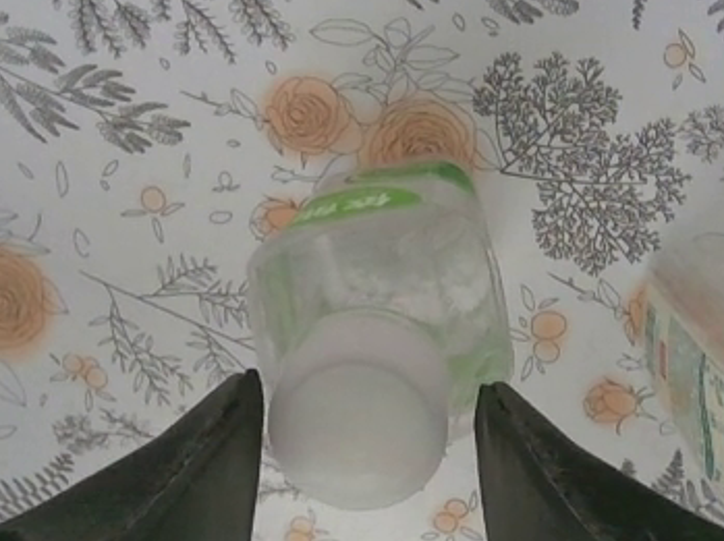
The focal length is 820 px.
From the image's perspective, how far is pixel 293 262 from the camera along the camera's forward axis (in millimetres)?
174

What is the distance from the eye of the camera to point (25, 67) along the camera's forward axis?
294 mm

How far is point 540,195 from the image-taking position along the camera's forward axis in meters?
0.286

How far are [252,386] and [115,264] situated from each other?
0.191 m

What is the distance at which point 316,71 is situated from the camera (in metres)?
0.283

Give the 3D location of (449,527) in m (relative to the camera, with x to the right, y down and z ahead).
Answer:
(0.035, 0.104, 0.326)

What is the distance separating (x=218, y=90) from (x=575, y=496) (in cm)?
23.1

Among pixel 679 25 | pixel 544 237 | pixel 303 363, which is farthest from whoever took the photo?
pixel 544 237

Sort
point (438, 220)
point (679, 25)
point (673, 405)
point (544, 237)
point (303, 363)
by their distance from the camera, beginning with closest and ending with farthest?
1. point (303, 363)
2. point (438, 220)
3. point (673, 405)
4. point (679, 25)
5. point (544, 237)

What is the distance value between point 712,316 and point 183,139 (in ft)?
0.609

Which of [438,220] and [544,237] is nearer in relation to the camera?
[438,220]

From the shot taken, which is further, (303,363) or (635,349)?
(635,349)

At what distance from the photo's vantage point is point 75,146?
299 millimetres

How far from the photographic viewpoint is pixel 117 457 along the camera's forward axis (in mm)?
333

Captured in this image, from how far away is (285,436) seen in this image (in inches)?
5.63

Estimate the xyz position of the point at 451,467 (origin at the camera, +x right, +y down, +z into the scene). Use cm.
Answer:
(3.5, 7.7, 31.8)

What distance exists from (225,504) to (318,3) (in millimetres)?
206

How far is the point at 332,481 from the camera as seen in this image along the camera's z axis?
0.142 m

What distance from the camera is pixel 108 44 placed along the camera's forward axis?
28.8cm

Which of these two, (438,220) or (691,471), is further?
(691,471)

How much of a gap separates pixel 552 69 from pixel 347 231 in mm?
136

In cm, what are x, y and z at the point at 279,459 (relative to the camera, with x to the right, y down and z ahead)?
(-1.5, 3.4, 14.5)

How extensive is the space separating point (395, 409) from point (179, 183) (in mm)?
184
